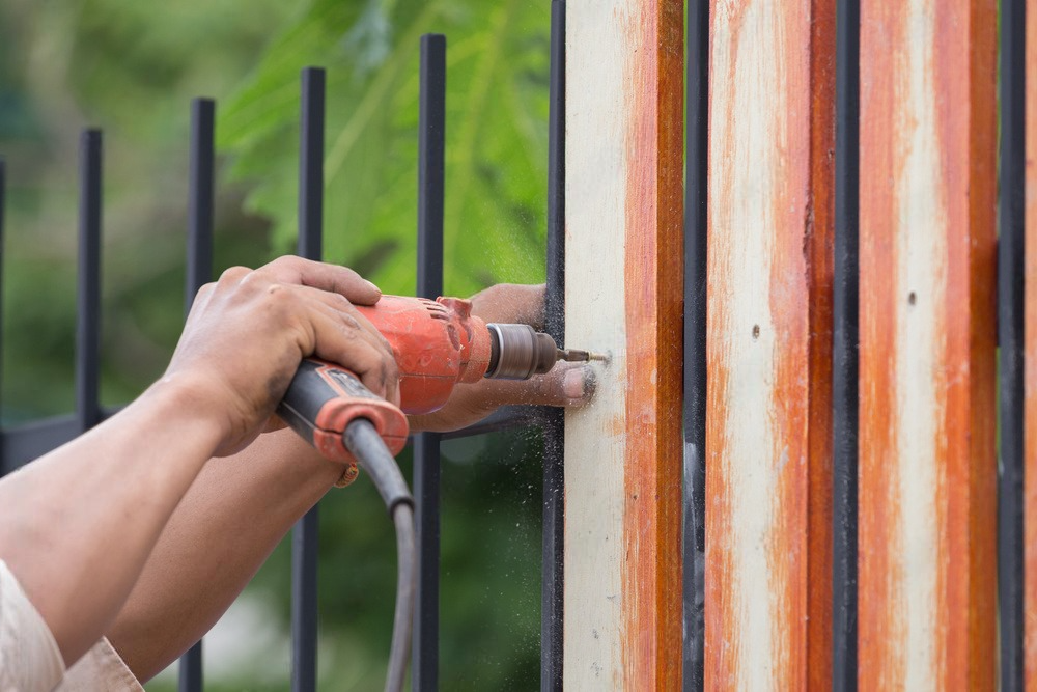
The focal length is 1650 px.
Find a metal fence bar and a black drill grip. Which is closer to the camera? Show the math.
Metal fence bar: pixel (88, 283), depth ≈ 166.3 cm
Black drill grip: pixel (337, 409), depth ≈ 107.2 cm
Depths: 107.2 < 166.3
Closer: black drill grip
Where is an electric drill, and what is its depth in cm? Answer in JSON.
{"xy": [420, 364], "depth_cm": 123.0}
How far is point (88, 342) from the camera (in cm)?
165.3
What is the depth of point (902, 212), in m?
1.078
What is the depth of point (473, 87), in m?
1.904
